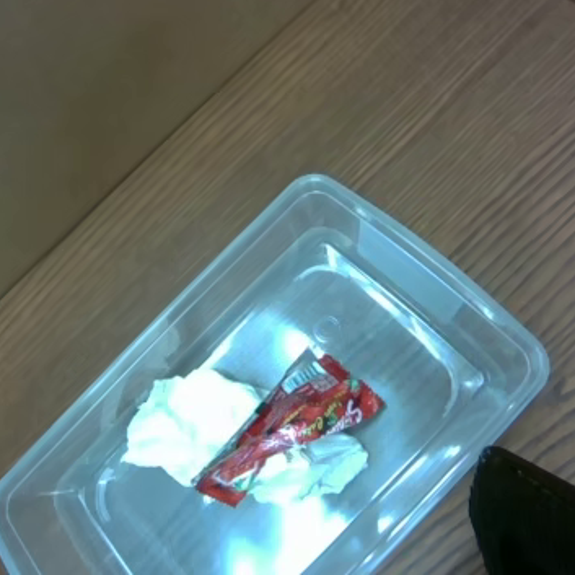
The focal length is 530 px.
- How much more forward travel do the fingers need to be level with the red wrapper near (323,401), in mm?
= 224
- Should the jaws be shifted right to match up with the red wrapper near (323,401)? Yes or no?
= Yes.
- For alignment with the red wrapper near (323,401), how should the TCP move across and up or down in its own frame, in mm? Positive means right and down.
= (72, 156)
